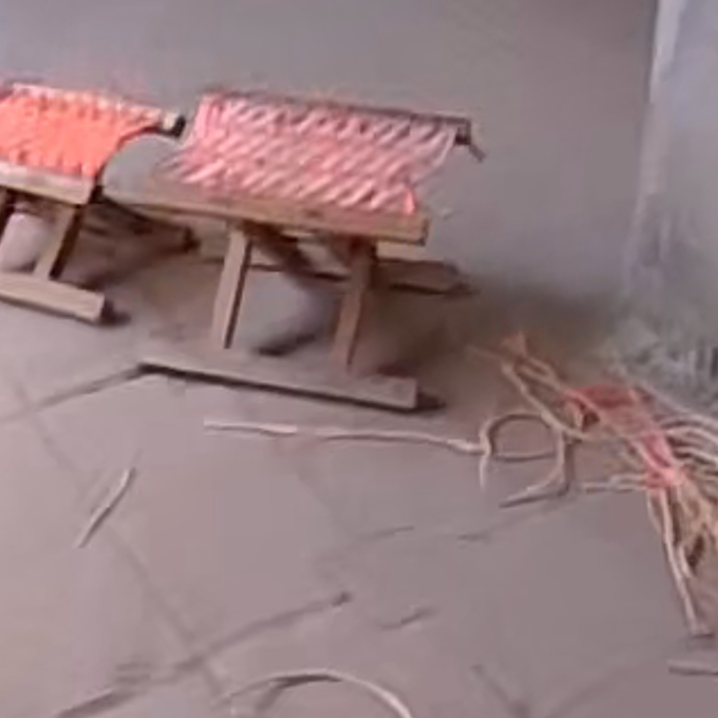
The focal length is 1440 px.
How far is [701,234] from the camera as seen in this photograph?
1.538 m

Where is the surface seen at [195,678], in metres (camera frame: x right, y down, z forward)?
(-0.139, 0.270, 1.244)

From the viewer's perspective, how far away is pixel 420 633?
1.329m

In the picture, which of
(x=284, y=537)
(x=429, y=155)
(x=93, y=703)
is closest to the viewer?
(x=93, y=703)

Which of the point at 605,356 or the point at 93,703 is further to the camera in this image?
the point at 605,356

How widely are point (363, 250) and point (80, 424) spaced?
0.370 m

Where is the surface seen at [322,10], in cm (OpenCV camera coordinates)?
(-6.9, -66.6, 270.4)

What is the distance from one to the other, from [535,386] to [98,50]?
3.982 feet

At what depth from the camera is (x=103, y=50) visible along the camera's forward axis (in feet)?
8.228

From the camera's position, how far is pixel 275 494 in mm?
1455

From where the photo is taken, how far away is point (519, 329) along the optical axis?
70.35 inches

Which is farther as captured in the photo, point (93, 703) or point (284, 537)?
point (284, 537)

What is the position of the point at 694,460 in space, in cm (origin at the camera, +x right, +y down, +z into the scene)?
(35.5, 10.7, 155.3)

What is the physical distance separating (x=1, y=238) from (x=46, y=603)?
615 mm

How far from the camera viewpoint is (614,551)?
145.5 centimetres

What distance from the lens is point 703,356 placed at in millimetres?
1614

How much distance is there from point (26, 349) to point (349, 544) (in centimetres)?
50.2

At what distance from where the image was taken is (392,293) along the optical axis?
1.813 meters

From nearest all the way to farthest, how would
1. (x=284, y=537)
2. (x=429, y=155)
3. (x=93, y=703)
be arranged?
(x=93, y=703), (x=284, y=537), (x=429, y=155)

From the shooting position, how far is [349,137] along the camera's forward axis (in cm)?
165.3

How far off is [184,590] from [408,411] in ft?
1.187

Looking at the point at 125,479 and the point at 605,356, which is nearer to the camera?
the point at 125,479

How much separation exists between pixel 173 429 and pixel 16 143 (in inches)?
16.79
